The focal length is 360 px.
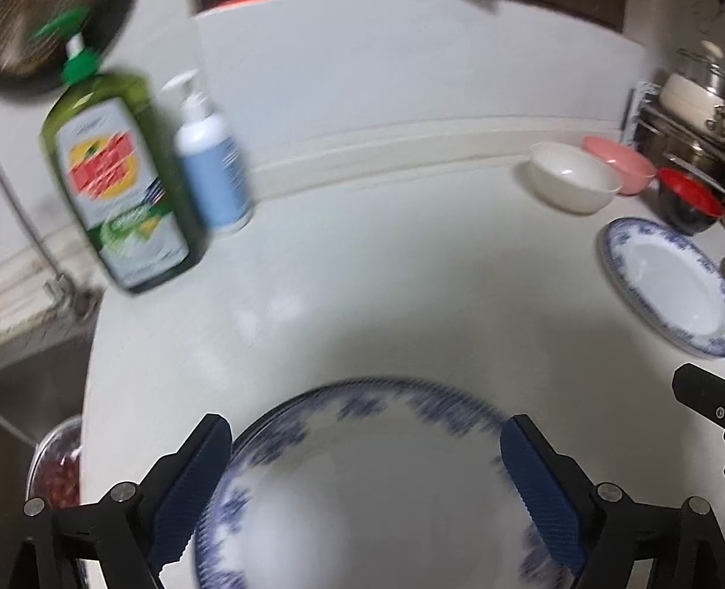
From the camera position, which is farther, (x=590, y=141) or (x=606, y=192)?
(x=590, y=141)

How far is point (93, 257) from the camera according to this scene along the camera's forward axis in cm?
36.9

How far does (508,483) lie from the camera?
184 millimetres

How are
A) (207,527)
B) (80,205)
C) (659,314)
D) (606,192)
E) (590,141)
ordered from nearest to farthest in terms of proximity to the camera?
(207,527)
(80,205)
(659,314)
(606,192)
(590,141)

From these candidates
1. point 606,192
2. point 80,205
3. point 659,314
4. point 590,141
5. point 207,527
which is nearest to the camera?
point 207,527

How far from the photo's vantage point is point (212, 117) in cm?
30.1

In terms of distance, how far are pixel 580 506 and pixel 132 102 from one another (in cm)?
34.7

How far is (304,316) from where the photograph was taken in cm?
29.1

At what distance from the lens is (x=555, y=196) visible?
372 mm

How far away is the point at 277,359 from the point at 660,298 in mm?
377

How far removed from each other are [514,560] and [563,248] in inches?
11.87

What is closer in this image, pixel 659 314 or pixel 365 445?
pixel 365 445

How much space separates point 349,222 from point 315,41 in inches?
8.32

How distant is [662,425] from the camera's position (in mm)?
194

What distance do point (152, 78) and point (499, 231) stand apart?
0.41 meters

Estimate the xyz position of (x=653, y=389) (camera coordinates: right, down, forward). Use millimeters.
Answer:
(238, 73, 216)

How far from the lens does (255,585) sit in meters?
0.15

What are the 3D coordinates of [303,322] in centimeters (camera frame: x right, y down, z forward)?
(-4.7, 2.2, 28.7)

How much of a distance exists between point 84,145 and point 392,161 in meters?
0.36

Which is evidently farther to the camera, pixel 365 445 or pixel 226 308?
pixel 226 308

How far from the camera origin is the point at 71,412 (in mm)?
366

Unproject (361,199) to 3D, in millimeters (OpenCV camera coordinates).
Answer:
(-1, -110, 410)

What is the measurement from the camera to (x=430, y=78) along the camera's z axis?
39.3 centimetres
